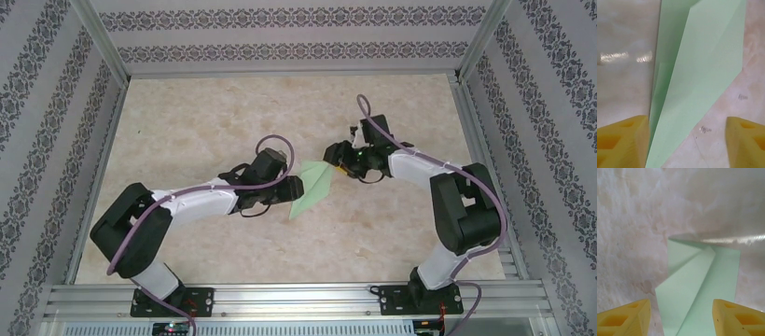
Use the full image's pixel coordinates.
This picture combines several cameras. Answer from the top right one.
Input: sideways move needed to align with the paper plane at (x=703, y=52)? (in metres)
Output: 0.014 right
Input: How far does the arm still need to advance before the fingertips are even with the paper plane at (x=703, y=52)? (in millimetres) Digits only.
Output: 80
